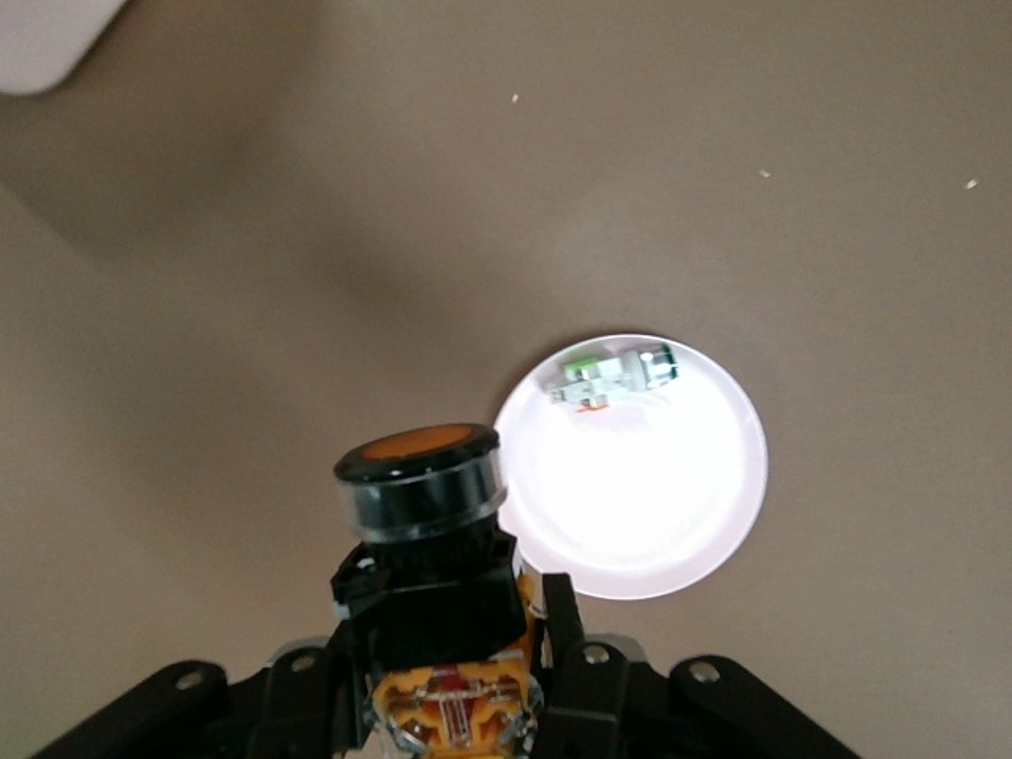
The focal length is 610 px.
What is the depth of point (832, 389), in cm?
40.9
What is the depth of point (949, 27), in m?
0.369
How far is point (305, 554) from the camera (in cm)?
44.9
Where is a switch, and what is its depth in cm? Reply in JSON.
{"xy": [426, 539], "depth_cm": 11.4}
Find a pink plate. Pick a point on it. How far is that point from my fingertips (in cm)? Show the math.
Where the fingertips would meet: at (469, 604), depth ≈ 16.4 cm
Pink plate: at (657, 506), depth ≈ 42.8 cm
Ahead = object depth − fingertip depth = 42.8 − 16.4 = 26.4 cm
Right of the fingertips ≈ 11.4 cm
Down from the fingertips ≈ 2.8 cm
Total distance = √(ahead² + right² + down²) = √(26.4² + 11.4² + 2.8²) = 28.9 cm
